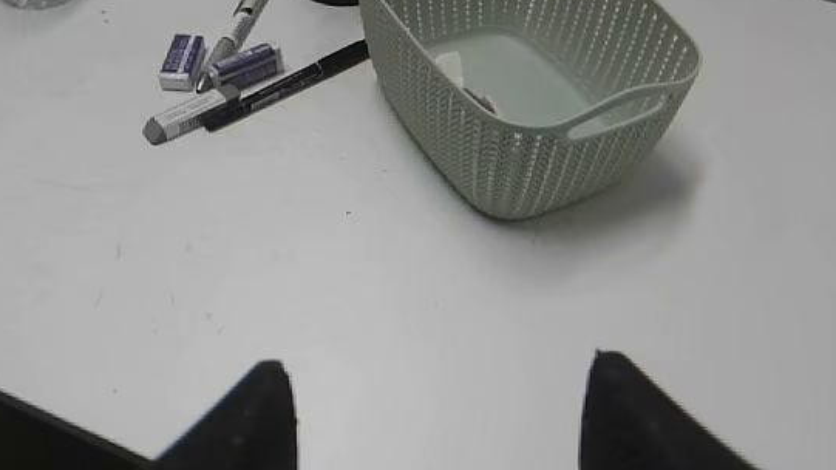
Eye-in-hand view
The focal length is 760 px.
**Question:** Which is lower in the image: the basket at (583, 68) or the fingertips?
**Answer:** The fingertips.

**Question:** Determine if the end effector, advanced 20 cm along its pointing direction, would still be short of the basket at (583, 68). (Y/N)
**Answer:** Y.

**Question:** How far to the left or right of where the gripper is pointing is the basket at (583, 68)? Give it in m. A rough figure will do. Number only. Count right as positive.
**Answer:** +0.11

